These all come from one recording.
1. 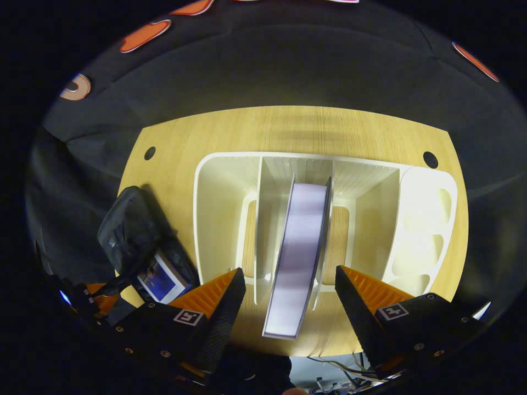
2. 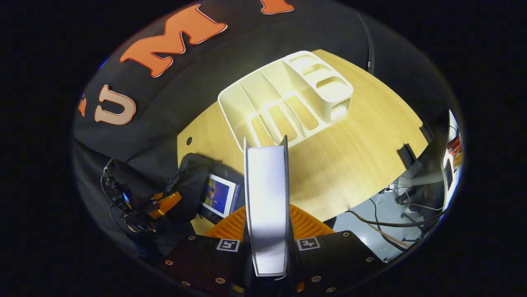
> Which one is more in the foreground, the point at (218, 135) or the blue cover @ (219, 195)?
The blue cover @ (219, 195)
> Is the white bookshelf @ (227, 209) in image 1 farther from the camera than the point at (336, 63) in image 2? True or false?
False
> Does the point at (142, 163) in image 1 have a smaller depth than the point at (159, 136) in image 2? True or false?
True
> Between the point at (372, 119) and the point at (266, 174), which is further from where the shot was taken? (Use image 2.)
The point at (372, 119)
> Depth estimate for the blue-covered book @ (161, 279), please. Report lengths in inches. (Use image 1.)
13.4 inches
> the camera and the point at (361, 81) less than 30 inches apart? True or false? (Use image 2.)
True
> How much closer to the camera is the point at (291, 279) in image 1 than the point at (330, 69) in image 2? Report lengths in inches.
5.5 inches
